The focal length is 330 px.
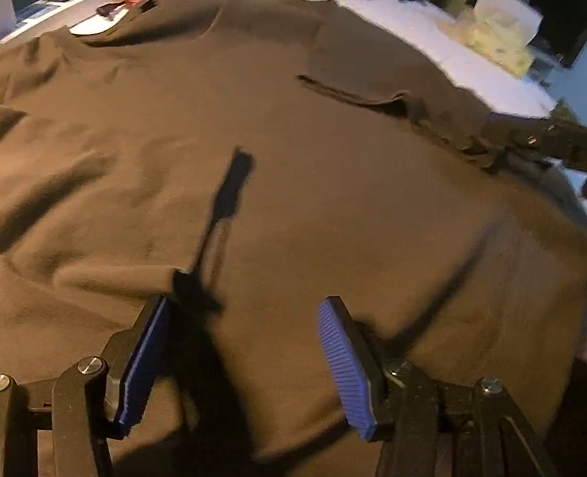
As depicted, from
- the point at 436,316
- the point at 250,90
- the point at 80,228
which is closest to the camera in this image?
the point at 80,228

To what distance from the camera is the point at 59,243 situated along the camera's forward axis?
0.12m

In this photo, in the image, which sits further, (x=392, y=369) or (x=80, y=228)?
(x=80, y=228)

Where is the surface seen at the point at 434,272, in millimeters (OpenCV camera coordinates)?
(74, 18, 159)

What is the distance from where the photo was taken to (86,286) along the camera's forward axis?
115 millimetres

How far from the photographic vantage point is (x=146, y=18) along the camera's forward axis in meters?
0.21

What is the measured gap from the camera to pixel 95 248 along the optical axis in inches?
4.94

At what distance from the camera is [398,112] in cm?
23.1

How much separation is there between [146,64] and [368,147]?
0.17 metres

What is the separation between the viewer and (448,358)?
5.65 inches

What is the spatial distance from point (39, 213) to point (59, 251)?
0.02 metres

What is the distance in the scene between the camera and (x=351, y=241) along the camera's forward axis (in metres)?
0.16

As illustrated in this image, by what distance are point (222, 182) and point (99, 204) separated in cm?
6.3

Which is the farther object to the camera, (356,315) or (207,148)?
(207,148)

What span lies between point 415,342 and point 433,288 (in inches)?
1.10

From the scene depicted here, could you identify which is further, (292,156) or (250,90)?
(250,90)

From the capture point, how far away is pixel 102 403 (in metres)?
0.06

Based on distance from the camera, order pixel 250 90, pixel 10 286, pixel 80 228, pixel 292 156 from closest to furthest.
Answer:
pixel 10 286, pixel 80 228, pixel 292 156, pixel 250 90

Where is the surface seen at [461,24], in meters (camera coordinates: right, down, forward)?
(0.289, -0.334, 0.396)

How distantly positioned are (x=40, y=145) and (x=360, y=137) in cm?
19.8

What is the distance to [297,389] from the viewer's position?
0.382 feet

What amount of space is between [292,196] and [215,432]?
0.12 meters

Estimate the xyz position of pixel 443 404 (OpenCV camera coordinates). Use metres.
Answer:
(0.040, 0.043, 0.071)
